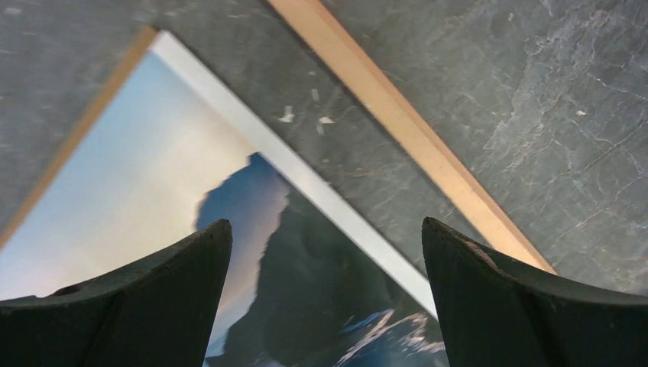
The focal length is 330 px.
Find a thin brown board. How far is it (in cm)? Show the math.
Position in the image: (482, 214)
Opposite edges: (401, 145), (426, 123)
Size in the image = √((426 − 401)² + (145 − 123)²) = 33 px
Physical size ≈ 2.1 cm
Depth = focal length × physical size ÷ size in the image = 330 × 2.1 ÷ 33 = 21.0 cm
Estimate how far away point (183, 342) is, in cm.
9.8
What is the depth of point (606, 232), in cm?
22.8
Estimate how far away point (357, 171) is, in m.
0.22
